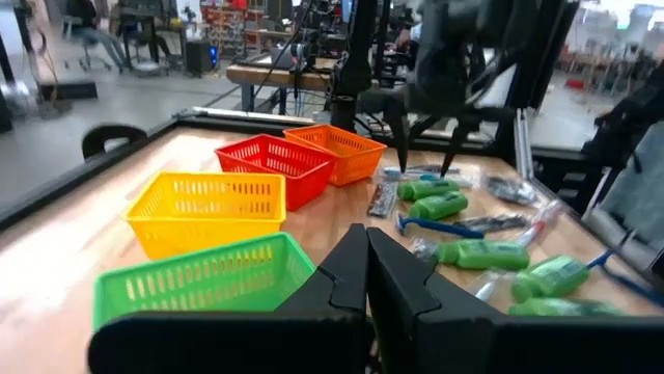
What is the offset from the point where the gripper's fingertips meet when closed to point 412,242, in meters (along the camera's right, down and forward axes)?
(0.093, 0.049, 0.331)

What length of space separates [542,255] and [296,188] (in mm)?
343

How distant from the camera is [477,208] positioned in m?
0.554

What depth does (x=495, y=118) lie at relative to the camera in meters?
0.388

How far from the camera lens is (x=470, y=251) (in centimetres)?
38.8

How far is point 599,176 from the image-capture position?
2.705ft

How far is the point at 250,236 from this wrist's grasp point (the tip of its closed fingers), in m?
0.250

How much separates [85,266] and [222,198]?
0.524ft

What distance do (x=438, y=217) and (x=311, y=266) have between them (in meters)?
0.272

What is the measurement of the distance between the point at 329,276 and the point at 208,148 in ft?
2.238

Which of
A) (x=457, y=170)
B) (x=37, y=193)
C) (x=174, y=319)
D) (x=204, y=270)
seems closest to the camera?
(x=174, y=319)

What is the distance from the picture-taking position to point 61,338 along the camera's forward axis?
10.70 inches

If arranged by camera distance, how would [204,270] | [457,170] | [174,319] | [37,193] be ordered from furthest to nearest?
1. [457,170]
2. [37,193]
3. [204,270]
4. [174,319]

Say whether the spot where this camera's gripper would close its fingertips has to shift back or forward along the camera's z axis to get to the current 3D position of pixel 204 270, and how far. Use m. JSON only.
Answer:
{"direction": "forward", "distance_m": 0.183}

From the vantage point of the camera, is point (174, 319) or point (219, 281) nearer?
point (174, 319)

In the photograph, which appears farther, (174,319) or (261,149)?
(261,149)

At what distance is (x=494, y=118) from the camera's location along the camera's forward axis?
0.388 metres

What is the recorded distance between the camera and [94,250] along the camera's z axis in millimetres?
371

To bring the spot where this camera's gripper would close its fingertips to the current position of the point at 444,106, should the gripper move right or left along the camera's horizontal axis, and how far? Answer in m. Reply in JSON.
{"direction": "right", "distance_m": 0.107}

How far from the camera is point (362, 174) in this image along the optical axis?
601 millimetres

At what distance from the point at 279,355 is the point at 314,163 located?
0.528 meters

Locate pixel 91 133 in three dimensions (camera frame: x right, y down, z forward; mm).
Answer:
(-433, -102, 596)

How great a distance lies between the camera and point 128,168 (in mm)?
570

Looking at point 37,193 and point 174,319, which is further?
point 37,193

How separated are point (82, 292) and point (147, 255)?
6.3 centimetres

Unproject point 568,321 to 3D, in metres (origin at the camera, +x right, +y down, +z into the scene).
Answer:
(0.025, 0.014, 0.035)

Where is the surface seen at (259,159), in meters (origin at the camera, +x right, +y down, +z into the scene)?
(-0.132, -0.056, 0.602)
